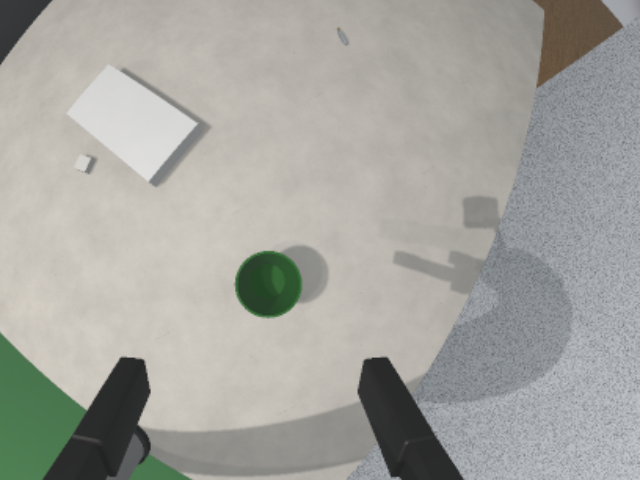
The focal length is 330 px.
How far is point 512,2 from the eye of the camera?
651mm

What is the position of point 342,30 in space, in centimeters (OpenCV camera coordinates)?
(6.2, -39.4, 54.2)

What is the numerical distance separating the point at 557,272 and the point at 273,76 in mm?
679

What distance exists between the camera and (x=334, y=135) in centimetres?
51.8

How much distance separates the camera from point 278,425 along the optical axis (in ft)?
1.533

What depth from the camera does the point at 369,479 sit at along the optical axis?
69.3 cm

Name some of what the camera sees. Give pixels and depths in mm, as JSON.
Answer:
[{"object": "block", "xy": [83, 163], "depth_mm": 428}, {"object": "box", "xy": [135, 124], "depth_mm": 429}, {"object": "cup", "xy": [269, 284], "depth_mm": 478}]

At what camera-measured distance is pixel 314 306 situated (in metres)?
0.491

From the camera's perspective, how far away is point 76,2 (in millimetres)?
456

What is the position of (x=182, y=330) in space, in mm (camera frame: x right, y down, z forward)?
(-204, 138, 454)

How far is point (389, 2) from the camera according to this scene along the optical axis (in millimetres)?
570

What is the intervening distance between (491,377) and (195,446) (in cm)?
59.2

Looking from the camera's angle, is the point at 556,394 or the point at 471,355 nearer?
the point at 556,394

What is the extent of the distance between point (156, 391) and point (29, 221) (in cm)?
37.9

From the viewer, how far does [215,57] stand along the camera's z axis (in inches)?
19.55

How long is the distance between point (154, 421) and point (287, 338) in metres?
0.265

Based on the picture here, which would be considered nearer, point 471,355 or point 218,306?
point 218,306
